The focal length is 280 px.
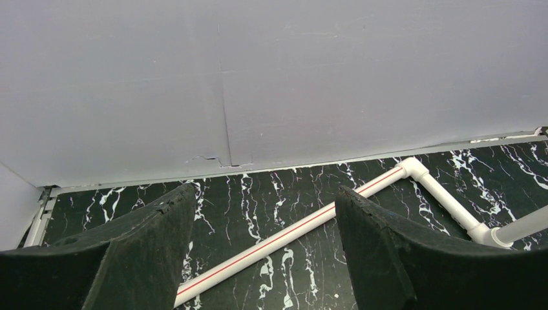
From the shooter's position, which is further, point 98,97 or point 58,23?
point 98,97

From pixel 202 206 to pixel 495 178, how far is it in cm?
61.3

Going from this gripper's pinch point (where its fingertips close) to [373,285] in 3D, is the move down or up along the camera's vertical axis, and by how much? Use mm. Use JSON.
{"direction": "down", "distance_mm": 27}

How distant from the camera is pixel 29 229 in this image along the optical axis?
1.754ft

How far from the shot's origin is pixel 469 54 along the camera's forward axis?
0.46 m

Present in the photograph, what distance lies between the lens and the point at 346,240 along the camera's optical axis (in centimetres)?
12.8

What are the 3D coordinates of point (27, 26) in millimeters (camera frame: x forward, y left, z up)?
(328, 286, 156)

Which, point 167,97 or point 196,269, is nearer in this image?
point 167,97

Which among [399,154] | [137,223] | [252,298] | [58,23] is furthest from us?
[399,154]

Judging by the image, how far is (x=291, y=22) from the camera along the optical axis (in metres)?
0.37

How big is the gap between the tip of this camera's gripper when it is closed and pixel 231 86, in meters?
0.32

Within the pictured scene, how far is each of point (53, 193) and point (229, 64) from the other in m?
0.46

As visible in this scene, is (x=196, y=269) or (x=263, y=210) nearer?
(x=196, y=269)

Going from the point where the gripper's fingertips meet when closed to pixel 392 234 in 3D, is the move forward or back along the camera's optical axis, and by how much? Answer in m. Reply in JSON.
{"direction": "back", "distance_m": 0.067}

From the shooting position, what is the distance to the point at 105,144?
1.635ft

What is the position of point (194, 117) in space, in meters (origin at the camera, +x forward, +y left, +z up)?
(0.476, 0.127, 0.069)

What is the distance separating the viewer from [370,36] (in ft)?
1.33

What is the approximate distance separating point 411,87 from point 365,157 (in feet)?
0.58

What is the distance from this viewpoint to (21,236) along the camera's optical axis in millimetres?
524

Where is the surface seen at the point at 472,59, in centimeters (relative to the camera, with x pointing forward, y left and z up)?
(46.8, -34.5, 16.8)

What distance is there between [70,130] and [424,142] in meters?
0.70

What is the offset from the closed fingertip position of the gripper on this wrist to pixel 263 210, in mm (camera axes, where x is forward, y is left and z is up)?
(388, 8, -84)

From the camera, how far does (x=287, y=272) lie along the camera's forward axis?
47.0cm

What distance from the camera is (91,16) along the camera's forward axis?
0.33 metres

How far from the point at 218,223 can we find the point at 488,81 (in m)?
0.57

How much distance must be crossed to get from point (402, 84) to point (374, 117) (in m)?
0.08

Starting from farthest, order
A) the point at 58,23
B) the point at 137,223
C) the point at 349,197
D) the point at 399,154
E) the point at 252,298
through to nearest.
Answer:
the point at 399,154
the point at 252,298
the point at 58,23
the point at 349,197
the point at 137,223
